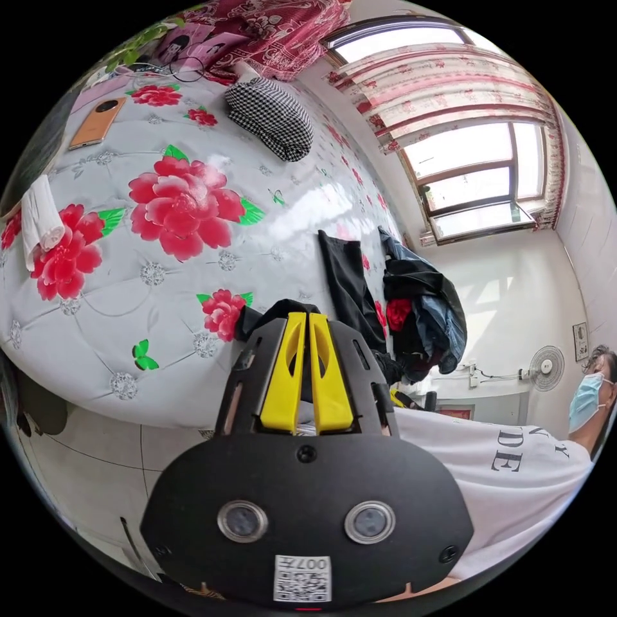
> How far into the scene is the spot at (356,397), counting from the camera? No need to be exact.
7 centimeters
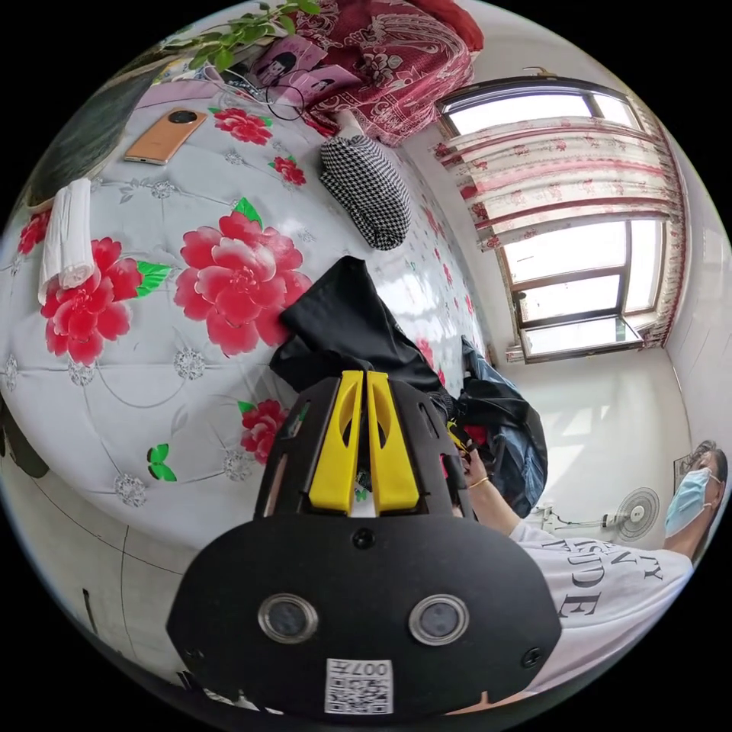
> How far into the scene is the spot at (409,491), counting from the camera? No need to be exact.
6 centimeters
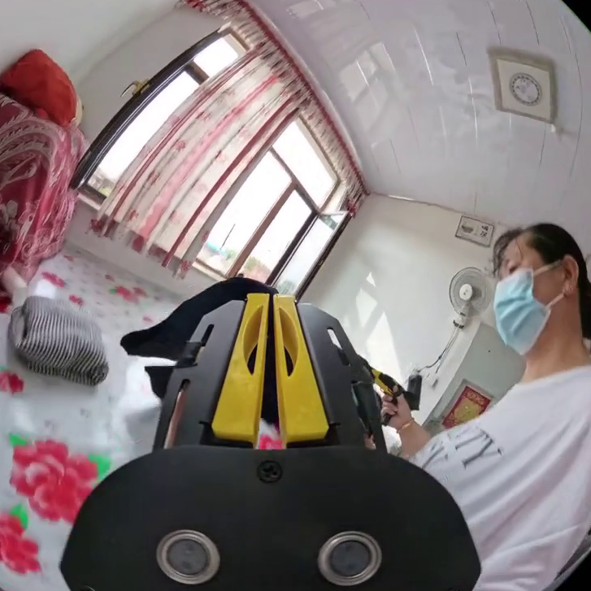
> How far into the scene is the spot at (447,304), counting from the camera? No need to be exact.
226 centimeters
